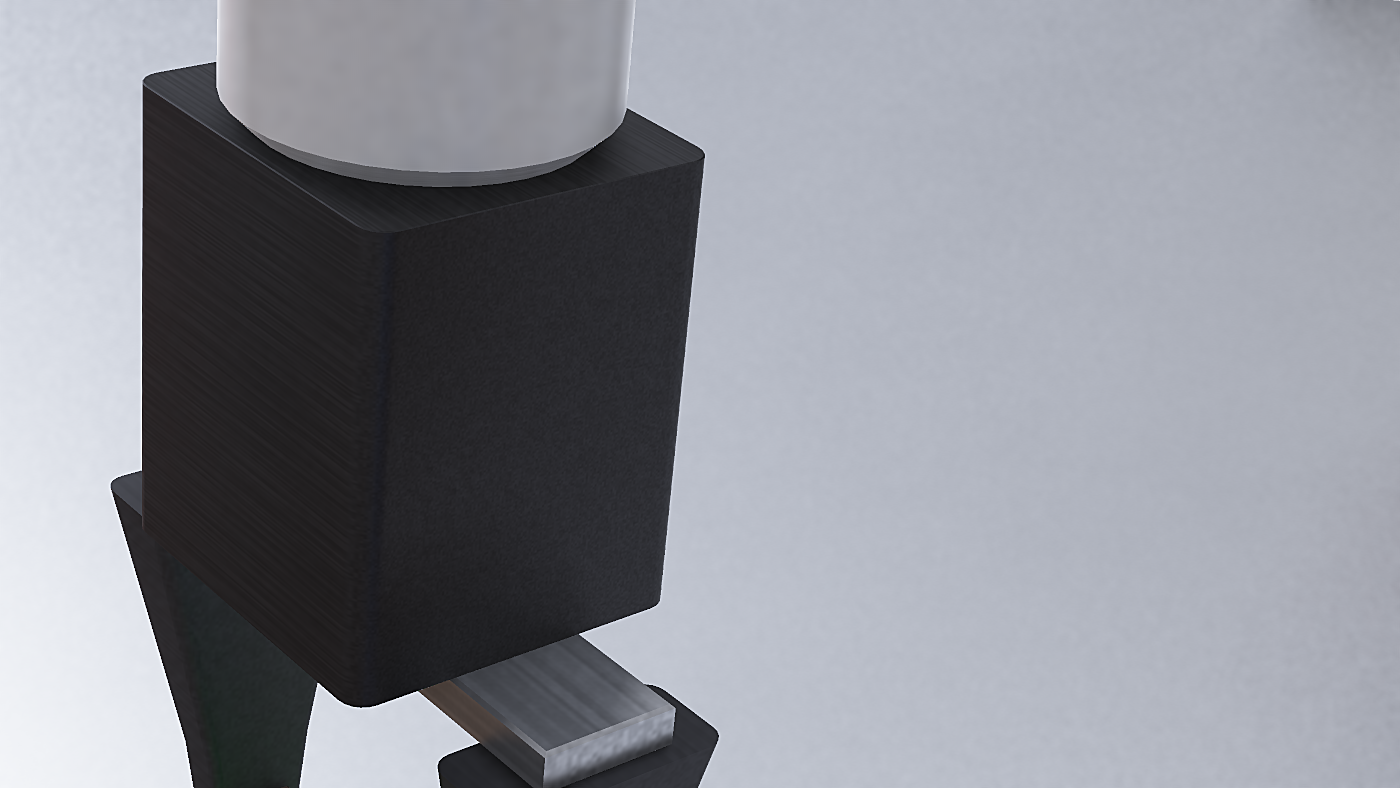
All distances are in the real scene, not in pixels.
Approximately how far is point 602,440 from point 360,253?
45mm

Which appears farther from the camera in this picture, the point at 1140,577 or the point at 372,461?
the point at 1140,577

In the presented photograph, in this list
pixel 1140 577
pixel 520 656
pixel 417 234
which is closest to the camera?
pixel 417 234

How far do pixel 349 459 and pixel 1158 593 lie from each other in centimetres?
44.3

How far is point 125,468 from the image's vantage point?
0.771 metres

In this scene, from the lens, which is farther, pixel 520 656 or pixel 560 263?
pixel 520 656

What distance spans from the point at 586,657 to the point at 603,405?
1.23 inches

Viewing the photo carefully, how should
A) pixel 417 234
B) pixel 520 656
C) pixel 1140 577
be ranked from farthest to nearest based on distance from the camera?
pixel 1140 577, pixel 520 656, pixel 417 234

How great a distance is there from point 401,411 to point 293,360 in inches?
0.59

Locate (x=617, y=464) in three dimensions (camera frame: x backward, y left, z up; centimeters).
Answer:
(-32.4, 1.0, -0.8)

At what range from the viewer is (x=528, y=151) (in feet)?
0.975

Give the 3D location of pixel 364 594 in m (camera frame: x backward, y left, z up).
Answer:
(-0.307, 0.037, -0.022)

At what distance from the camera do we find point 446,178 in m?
0.296

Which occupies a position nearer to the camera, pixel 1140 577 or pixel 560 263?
pixel 560 263

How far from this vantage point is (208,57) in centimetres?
99.3

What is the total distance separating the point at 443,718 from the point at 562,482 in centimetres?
36.7

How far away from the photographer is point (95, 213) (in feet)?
2.941

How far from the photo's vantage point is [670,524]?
0.743 m

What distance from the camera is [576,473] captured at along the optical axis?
320mm

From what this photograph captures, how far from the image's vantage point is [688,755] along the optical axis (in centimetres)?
32.2

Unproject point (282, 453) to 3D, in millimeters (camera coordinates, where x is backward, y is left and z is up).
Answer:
(-311, 47, -7)

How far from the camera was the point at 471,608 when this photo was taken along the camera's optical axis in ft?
1.043

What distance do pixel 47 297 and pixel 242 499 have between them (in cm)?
55.2
